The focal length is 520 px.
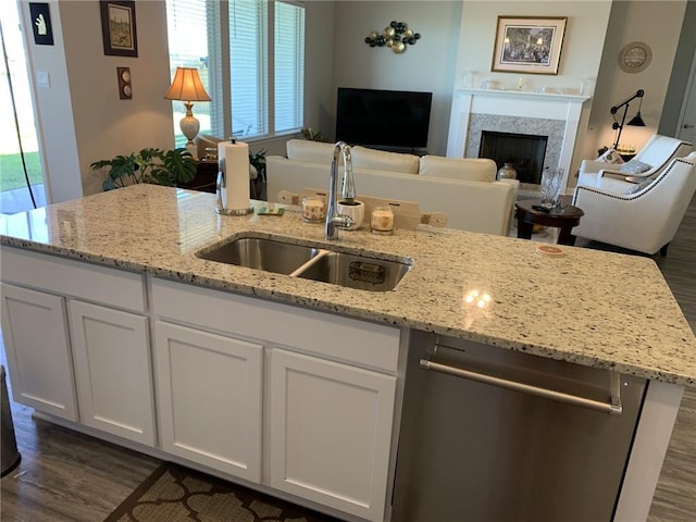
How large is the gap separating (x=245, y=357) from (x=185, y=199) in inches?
43.7

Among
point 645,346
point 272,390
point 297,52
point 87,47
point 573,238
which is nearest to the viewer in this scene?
point 645,346

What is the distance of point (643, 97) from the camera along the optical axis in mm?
6938

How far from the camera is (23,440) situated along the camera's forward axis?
213 cm

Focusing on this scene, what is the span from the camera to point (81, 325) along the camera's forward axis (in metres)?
1.87

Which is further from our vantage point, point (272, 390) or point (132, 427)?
point (132, 427)

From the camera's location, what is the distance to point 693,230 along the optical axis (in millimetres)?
5824

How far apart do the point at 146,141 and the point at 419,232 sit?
3.20 metres

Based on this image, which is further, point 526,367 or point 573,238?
point 573,238

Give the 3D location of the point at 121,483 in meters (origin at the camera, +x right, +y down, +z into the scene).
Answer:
(-0.85, 0.84, 1.95)

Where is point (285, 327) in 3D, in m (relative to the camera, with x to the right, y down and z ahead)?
(-0.19, 0.20, 1.55)

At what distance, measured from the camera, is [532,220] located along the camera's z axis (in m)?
3.93

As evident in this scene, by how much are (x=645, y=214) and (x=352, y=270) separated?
3.53 meters

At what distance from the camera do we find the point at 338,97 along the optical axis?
303 inches

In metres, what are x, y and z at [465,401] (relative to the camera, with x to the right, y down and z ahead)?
(0.33, 0.39, 1.44)

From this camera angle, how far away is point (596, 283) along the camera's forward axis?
1677 mm

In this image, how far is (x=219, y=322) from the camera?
1.63m

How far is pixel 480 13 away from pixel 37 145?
555 cm

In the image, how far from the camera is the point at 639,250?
14.8ft

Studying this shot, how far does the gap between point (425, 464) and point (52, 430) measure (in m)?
1.63

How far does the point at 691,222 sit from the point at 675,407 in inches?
233

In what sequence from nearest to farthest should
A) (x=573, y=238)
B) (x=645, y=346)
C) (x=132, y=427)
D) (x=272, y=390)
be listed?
1. (x=645, y=346)
2. (x=272, y=390)
3. (x=132, y=427)
4. (x=573, y=238)

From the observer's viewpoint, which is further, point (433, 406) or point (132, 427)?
point (132, 427)
